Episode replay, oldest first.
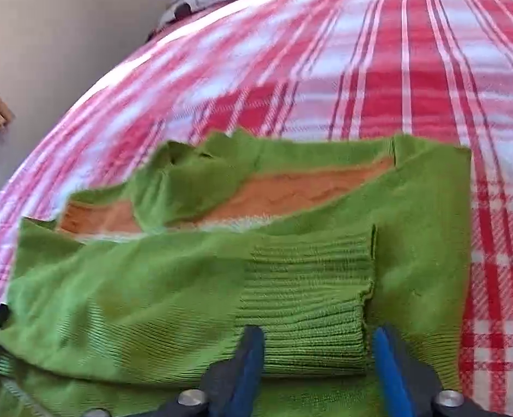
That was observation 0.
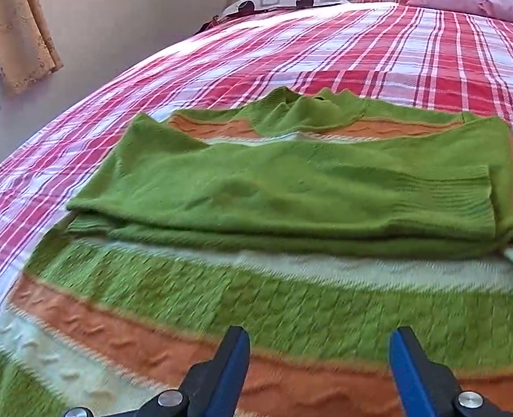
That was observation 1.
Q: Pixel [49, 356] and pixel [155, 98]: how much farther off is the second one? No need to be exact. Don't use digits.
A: Thirty-eight centimetres.
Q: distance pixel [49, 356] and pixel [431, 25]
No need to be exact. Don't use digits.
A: Ninety-three centimetres.
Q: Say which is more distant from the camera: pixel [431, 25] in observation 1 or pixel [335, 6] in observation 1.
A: Pixel [335, 6] in observation 1.
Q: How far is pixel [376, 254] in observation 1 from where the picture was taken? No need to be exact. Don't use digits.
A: Seventeen centimetres.
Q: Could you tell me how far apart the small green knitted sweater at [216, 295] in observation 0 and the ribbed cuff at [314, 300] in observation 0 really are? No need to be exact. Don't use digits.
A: Five centimetres.
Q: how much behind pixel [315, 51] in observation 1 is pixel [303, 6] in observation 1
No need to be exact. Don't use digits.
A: Sixty-six centimetres.
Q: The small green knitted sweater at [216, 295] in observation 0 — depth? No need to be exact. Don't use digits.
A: Sixteen centimetres.
